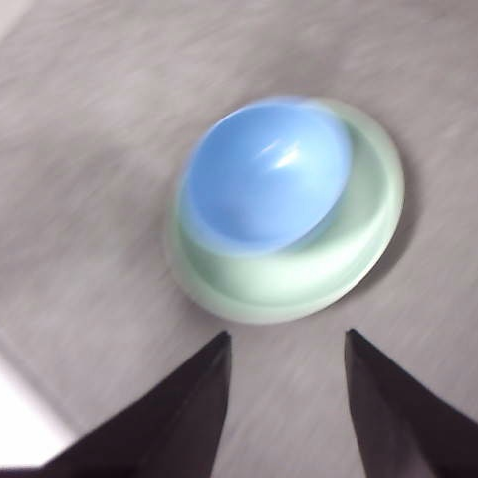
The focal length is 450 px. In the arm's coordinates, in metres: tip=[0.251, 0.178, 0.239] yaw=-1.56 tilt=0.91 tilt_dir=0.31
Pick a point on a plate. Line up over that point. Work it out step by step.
Plate: at (372, 213)
Spot straight below the gripper: (399, 422)
Error right in the picture ≈ -0.001 m
Error up in the picture ≈ 0.153 m
Picture right, in the arm's axes = (cos(yaw), sin(yaw)) = (cos(-1.56), sin(-1.56)) = (0.011, -1.000)
Picture up, in the arm's axes = (-sin(yaw), cos(yaw)) = (1.000, 0.011)
Move = error right × picture right + error up × picture up = -0.001 × (0.011, -1.000) + 0.153 × (1.000, 0.011) = (0.153, 0.003) m
Target = tip + move = (0.251, 0.178) + (0.153, 0.003) = (0.404, 0.181) m
Length of the move = √(0.153² + 0.003²) = 0.153 m
Already lined up (within 0.02 m)? 0.153 ≥ 0.02, so no
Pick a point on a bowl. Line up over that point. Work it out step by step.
Bowl: at (269, 174)
Spot straight below the gripper: (399, 422)
Error right in the picture ≈ -0.089 m
Error up in the picture ≈ 0.206 m
Picture right, in the arm's axes = (cos(yaw), sin(yaw)) = (cos(-1.56), sin(-1.56)) = (0.011, -1.000)
Picture up, in the arm's axes = (-sin(yaw), cos(yaw)) = (1.000, 0.011)
Move = error right × picture right + error up × picture up = -0.089 × (0.011, -1.000) + 0.206 × (1.000, 0.011) = (0.205, 0.091) m
Target = tip + move = (0.251, 0.178) + (0.205, 0.091) = (0.456, 0.269) m
Length of the move = √(0.205² + 0.091²) = 0.224 m
Already lined up (within 0.02 m)? 0.224 ≥ 0.02, so no
